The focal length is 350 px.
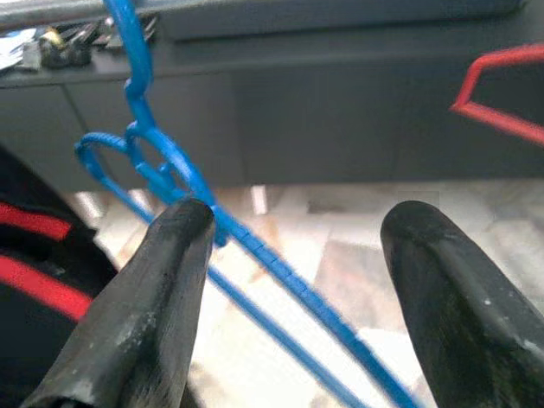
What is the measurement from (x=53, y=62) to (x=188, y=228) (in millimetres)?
887

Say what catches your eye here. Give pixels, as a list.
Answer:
- blue hanger (173, 182)

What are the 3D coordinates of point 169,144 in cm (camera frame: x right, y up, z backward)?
(-4.6, 2.7, -15.7)

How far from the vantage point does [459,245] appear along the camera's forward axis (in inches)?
2.78

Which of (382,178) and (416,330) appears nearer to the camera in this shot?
(416,330)

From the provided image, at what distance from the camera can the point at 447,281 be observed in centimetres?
6.6

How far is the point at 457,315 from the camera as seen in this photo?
6.3 cm

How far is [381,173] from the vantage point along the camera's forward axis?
0.865 metres

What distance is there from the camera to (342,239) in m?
1.028

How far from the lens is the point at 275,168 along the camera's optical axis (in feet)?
2.872

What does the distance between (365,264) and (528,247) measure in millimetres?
446

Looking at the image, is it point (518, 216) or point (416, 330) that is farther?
point (518, 216)

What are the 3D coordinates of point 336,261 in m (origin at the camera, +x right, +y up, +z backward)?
(0.180, -0.162, -0.977)

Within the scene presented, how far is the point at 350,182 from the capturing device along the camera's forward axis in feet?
2.913

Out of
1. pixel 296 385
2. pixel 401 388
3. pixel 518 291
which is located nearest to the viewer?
pixel 518 291

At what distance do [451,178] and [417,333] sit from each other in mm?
884

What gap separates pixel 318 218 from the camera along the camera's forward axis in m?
1.096

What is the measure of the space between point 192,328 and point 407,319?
0.054 metres
